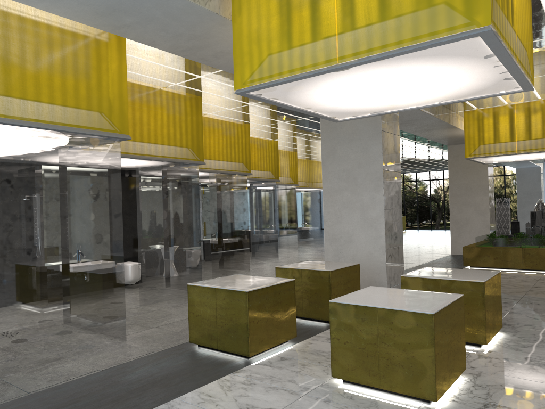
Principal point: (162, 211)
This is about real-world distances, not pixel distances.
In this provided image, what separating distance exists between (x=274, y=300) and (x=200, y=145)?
6.82m

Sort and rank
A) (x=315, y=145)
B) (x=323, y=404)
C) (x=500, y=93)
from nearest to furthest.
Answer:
1. (x=323, y=404)
2. (x=500, y=93)
3. (x=315, y=145)

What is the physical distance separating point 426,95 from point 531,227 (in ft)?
53.4

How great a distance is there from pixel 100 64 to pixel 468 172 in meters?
20.9

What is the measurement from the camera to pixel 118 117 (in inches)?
336

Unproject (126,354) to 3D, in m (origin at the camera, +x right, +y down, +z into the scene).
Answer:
(-0.63, 2.47, 7.85)

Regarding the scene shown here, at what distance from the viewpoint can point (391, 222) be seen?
1183 centimetres

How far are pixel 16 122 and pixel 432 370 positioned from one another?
259 inches

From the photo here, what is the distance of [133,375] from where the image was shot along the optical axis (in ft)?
22.4

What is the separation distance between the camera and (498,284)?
8.38 metres

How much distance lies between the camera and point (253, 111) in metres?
15.8

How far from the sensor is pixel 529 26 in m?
6.62

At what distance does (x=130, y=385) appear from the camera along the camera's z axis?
644 centimetres

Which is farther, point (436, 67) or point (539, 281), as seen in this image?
point (539, 281)

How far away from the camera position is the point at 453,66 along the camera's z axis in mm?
5651

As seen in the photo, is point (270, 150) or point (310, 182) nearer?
point (270, 150)

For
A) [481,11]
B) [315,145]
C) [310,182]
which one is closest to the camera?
[481,11]

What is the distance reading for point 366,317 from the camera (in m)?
5.92

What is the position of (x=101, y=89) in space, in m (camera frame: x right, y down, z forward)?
(-1.09, -2.23, 8.28)

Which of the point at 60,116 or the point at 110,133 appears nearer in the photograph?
the point at 60,116

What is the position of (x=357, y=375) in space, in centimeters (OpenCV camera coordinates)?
(258, 217, 601)

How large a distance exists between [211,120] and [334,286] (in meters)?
8.77

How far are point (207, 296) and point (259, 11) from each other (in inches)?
178
